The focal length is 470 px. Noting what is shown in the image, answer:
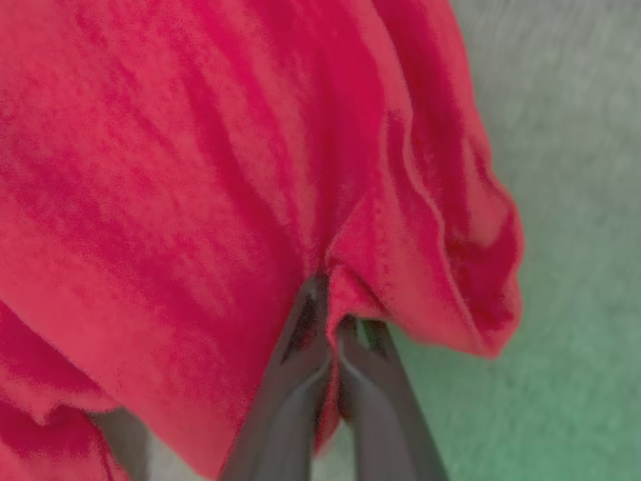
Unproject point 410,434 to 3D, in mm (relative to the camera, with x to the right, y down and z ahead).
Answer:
(12, 27, 64)

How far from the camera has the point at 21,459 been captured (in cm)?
11.5

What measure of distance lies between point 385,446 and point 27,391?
0.311 ft

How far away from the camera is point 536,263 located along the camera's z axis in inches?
3.63

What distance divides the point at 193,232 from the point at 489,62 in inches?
2.76

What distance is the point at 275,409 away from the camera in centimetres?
6.8

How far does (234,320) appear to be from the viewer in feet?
0.340

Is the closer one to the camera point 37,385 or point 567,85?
point 567,85

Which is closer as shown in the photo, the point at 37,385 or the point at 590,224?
the point at 590,224

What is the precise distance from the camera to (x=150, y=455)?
11.7cm

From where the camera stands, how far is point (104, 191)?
0.350ft

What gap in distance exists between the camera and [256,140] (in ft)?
0.327

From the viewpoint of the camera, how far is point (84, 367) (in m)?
0.109

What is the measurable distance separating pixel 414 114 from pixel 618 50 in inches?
1.56

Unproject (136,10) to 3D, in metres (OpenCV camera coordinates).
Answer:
(-0.040, -0.050, 0.102)

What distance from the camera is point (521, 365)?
9.4 centimetres

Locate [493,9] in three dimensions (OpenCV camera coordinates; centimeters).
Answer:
(3.4, -4.5, 9.1)

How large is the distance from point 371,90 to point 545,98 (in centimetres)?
3.4

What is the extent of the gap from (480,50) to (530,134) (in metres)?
0.019

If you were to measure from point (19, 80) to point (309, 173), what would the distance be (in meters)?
0.072
